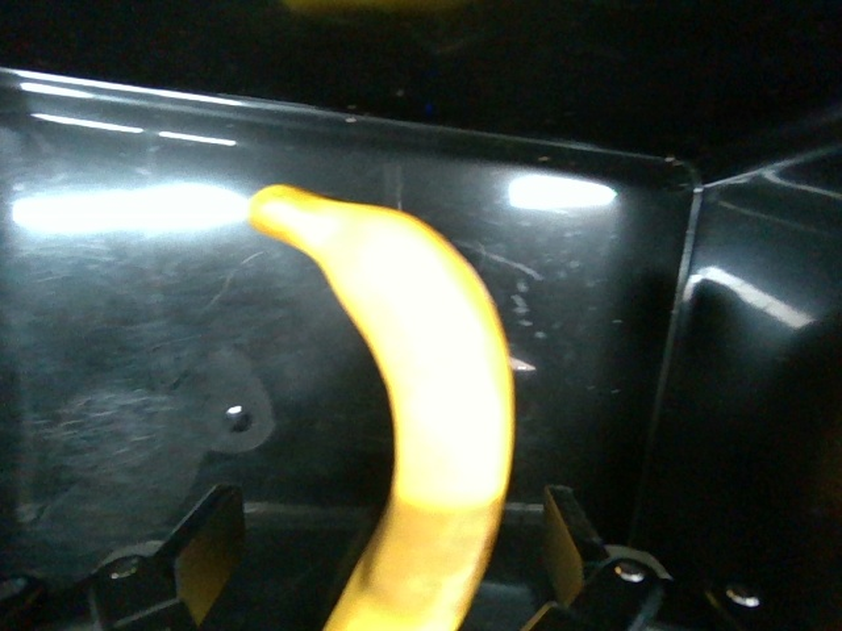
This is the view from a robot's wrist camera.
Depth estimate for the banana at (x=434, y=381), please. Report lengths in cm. 13.5cm
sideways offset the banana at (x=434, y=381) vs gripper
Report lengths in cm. right by 1.3cm
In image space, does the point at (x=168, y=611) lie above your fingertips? no
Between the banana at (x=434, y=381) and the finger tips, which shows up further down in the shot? the finger tips
